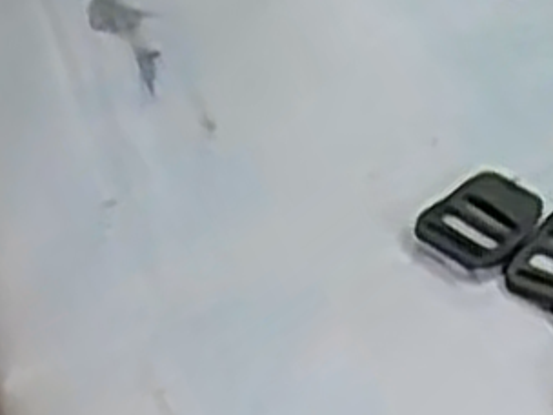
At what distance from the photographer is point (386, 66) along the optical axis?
18.80 inches

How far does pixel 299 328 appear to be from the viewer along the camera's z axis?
397 millimetres

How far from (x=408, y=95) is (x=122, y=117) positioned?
9.7 centimetres

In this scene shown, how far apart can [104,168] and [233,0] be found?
91mm

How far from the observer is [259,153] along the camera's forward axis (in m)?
0.448

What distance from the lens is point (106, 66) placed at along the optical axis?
48.3cm

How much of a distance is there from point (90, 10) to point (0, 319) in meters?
0.145

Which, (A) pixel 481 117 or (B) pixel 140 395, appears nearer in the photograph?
(B) pixel 140 395

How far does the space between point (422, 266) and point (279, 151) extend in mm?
65

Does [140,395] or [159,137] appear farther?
[159,137]

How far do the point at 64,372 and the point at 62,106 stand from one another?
0.114 m

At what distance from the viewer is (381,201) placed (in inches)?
17.14

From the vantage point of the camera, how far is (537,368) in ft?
1.259

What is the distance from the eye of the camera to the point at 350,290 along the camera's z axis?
0.406 m

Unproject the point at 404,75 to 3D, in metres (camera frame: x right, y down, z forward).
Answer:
(0.044, -0.045, 0.474)

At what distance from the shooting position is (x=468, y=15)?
497mm

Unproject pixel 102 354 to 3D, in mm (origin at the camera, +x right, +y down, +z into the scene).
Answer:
(-51, 43, 396)

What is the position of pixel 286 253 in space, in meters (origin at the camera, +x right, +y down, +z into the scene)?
(0.003, 0.014, 0.415)

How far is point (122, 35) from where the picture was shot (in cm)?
49.1

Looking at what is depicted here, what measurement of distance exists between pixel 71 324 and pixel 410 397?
0.103 m
